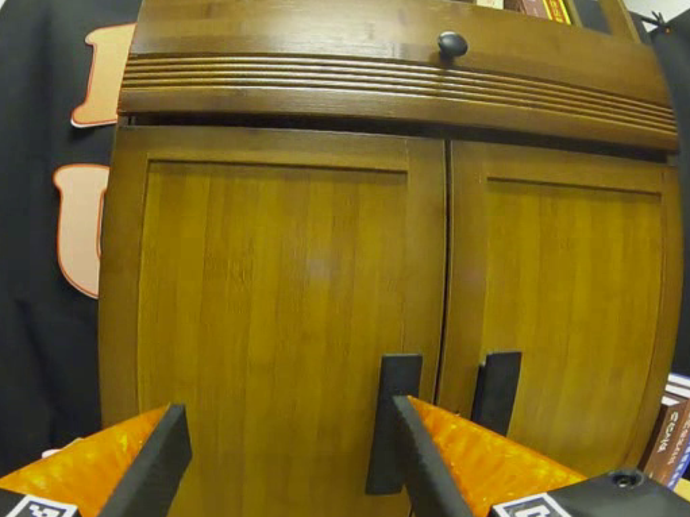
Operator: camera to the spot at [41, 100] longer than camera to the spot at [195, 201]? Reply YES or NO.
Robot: YES
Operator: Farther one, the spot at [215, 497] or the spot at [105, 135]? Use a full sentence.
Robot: Comparing how far the spot at [215, 497] and the spot at [105, 135] are from the camera, the farther is the spot at [105, 135].
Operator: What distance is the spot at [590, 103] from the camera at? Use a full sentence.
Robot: From the viewpoint of this photo, the spot at [590, 103] is 345 mm away.
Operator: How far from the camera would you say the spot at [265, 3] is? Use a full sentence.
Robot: From the look of it, the spot at [265, 3] is 321 mm from the camera.
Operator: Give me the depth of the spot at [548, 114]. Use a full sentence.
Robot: Along the camera's viewing axis, the spot at [548, 114] is 339 mm out.
